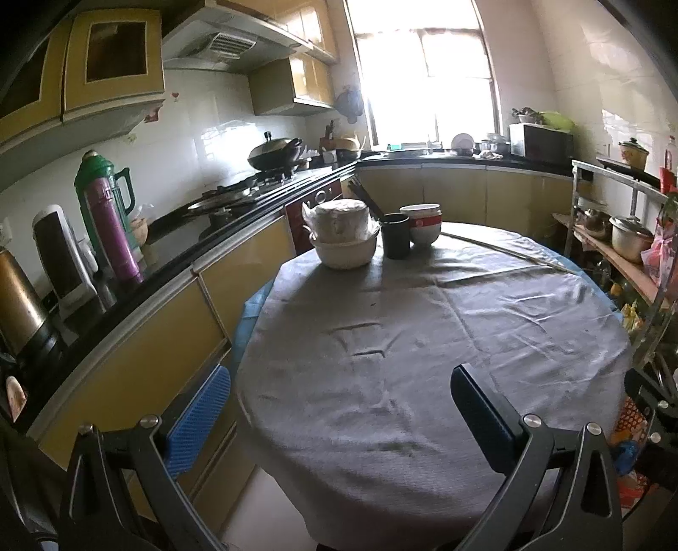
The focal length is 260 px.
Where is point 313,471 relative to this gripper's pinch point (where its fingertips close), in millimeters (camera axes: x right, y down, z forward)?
(-28, 176, 119)

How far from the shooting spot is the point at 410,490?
21.2 cm

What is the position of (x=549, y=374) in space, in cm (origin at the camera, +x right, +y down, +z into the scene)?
(32.2, 12.7, 28.4)

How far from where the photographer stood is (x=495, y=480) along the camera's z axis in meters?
0.191

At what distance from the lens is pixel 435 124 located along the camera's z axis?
1761 millimetres

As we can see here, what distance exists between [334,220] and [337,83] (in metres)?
1.972

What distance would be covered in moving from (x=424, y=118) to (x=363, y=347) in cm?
217.7

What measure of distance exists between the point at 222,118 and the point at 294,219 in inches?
35.57

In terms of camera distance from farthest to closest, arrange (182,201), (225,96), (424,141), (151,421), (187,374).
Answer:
(424,141)
(225,96)
(182,201)
(187,374)
(151,421)

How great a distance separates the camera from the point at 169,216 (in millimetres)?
949

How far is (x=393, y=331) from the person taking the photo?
0.439 m

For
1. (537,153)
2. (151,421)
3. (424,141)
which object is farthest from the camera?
(424,141)

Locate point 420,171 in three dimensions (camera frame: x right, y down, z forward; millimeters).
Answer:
(532, -775, 1502)

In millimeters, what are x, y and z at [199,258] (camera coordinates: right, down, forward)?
(-325, -75, 547)

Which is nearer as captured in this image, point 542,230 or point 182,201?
point 182,201

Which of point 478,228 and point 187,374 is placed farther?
point 478,228

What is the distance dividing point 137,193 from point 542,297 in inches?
54.20

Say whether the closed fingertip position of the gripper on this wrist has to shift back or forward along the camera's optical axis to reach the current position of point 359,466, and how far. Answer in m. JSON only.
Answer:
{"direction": "forward", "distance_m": 0.119}

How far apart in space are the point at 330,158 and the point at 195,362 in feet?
5.658

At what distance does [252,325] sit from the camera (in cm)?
50.6

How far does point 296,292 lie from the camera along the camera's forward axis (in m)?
0.596

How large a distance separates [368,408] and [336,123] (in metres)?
2.274

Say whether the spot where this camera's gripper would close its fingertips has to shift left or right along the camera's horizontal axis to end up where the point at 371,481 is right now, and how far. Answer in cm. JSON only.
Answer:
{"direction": "right", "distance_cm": 3.7}

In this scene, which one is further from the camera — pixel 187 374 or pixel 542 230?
pixel 542 230

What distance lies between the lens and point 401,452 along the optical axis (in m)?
0.256

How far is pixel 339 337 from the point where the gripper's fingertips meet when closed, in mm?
321

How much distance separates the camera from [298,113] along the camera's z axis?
67.44 inches
